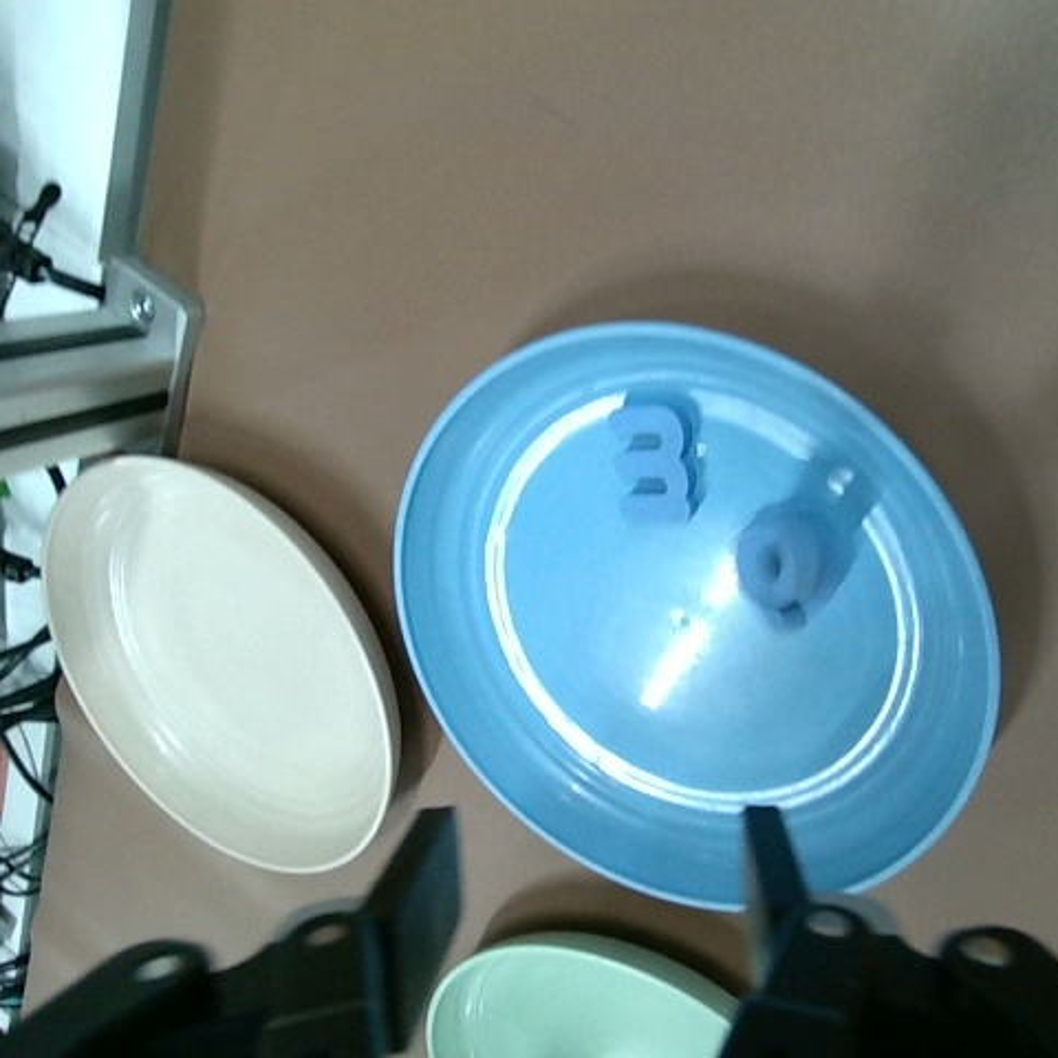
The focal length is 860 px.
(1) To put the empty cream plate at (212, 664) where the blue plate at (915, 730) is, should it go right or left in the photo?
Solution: right
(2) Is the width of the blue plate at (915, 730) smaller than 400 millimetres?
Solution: yes
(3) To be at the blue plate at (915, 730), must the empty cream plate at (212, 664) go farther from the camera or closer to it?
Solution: closer
